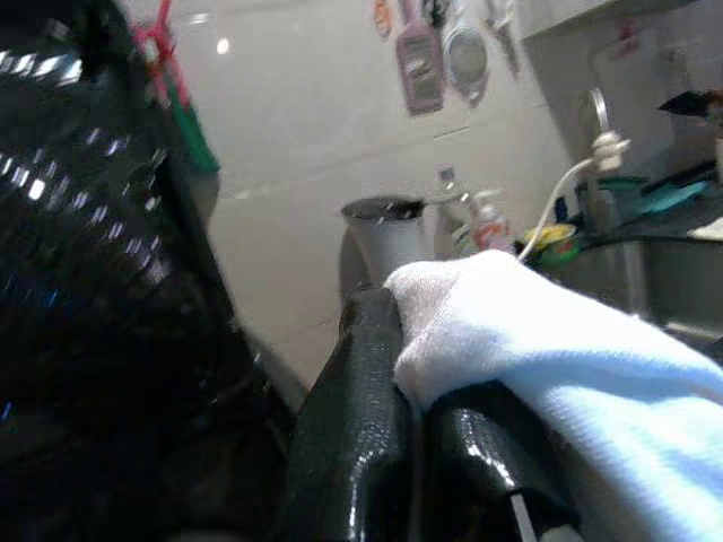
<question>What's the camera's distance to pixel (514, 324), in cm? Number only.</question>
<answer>6.2</answer>
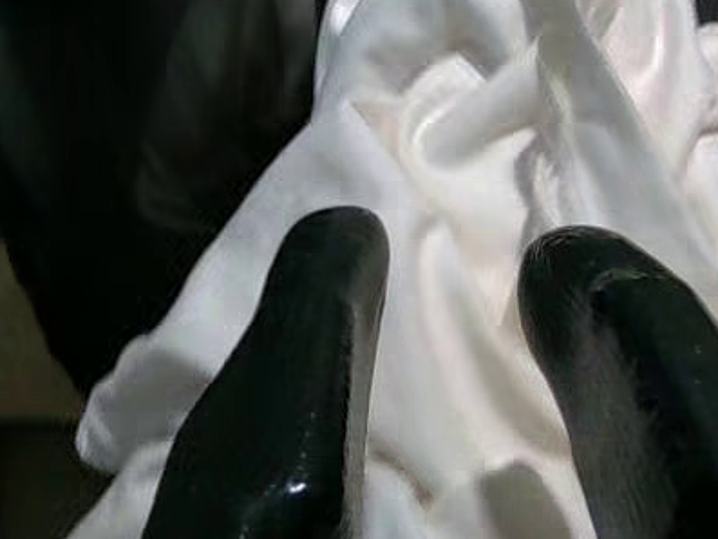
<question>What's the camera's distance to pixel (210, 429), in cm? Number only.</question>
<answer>6.6</answer>
